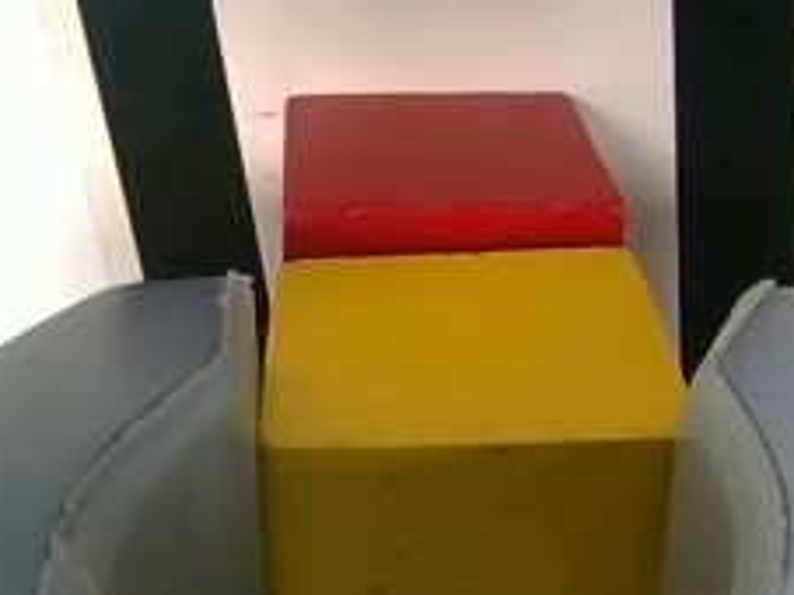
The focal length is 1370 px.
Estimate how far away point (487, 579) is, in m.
0.119
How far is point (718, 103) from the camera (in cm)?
19.1
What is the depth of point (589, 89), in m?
0.190
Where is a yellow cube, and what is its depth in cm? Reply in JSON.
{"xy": [540, 526], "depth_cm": 11.6}
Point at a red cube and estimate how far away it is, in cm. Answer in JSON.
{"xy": [390, 173], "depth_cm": 16.3}
